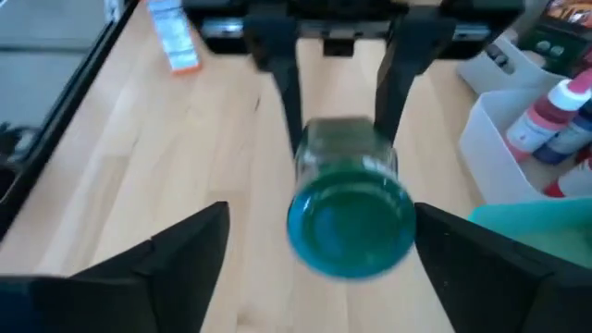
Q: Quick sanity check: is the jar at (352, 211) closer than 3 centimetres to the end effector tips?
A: Yes.
